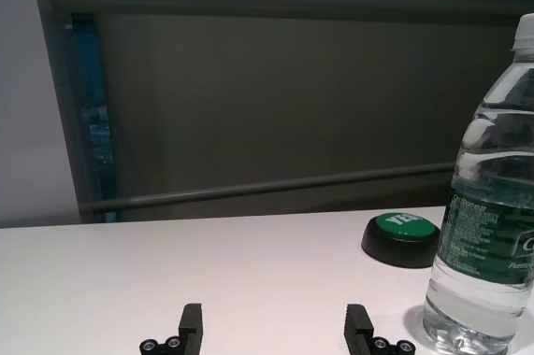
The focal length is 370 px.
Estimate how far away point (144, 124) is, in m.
0.864
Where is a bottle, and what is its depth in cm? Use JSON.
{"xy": [502, 206], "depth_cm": 22.8}
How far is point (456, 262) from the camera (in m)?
0.255
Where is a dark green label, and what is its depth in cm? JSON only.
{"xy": [494, 243], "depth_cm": 23.7}
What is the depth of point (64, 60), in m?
0.573
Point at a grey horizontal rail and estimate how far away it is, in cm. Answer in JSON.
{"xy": [396, 173], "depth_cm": 89.1}
